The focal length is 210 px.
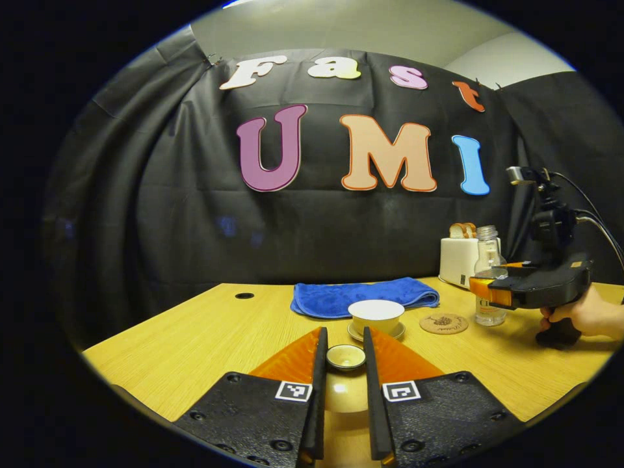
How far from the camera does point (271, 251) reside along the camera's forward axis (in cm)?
65.6

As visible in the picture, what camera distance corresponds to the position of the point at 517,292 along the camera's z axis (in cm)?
14.0

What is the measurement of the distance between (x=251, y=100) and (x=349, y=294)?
2.824ft

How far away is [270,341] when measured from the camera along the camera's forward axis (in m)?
0.282

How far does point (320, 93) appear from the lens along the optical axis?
64.0 cm

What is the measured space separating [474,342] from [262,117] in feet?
2.990

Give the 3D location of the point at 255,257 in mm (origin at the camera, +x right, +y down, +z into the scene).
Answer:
(-188, 84, 659)

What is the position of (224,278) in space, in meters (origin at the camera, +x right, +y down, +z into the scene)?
(-0.308, 0.170, 0.664)

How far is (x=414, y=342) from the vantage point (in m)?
0.245

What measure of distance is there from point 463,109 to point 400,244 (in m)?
0.831

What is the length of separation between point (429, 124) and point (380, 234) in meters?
0.556

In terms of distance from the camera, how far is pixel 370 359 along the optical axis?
3.88 inches

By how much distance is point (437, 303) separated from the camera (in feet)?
1.198

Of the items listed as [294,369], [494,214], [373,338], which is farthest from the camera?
[494,214]

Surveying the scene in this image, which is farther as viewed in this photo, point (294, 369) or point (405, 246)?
point (405, 246)

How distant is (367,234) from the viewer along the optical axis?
637 millimetres

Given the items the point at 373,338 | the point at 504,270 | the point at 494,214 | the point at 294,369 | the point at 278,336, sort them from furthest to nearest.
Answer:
the point at 494,214 > the point at 278,336 > the point at 504,270 > the point at 373,338 > the point at 294,369

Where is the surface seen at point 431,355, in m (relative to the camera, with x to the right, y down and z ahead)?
(0.151, 0.186, 0.197)

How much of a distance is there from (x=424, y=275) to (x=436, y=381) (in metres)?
0.672

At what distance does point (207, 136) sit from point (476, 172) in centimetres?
107.8

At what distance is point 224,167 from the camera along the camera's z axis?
2.139ft

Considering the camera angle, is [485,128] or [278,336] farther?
[485,128]

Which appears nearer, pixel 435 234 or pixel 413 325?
pixel 413 325
